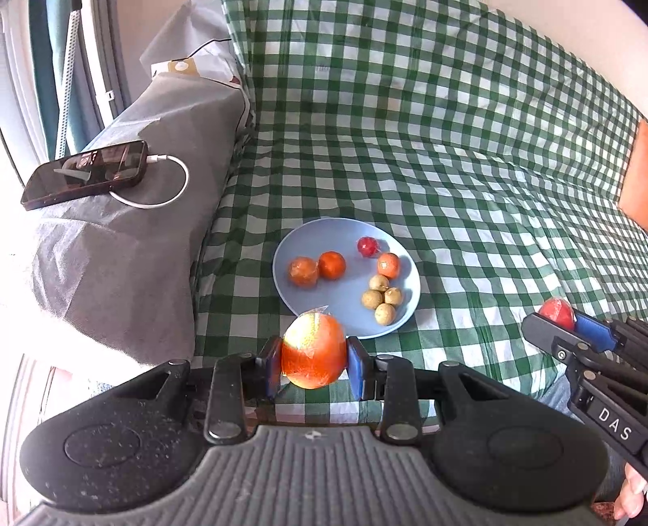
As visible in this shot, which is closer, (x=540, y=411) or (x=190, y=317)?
(x=540, y=411)

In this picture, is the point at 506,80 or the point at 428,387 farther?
the point at 506,80

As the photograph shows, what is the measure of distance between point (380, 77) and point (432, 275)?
48.9 centimetres

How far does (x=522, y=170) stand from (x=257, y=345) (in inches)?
31.50

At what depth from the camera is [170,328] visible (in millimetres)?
265

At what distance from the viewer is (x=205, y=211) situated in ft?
1.22

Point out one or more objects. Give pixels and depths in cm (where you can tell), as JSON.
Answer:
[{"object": "orange cushion", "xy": [635, 179]}, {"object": "checked seat", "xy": [465, 211], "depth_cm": 54.5}, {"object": "blue plate", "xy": [325, 302]}, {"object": "grey-covered armrest", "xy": [133, 227], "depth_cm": 24.9}, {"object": "small red fruit", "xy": [367, 247], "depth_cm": 42.2}, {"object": "phone", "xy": [84, 174], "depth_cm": 24.2}]

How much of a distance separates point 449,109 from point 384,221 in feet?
1.39

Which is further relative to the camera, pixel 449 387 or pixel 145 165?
pixel 145 165

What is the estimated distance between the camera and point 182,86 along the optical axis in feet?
1.34

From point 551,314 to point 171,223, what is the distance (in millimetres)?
338

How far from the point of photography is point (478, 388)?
7.9cm

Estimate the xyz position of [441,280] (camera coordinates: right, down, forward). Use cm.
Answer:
(19.2, 1.8, 43.0)

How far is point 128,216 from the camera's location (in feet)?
0.82

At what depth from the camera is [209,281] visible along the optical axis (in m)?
0.38

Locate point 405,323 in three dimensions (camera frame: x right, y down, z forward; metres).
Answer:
(0.118, 0.072, 0.378)

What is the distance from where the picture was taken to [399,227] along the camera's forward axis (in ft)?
1.63

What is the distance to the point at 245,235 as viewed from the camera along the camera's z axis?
1.433ft
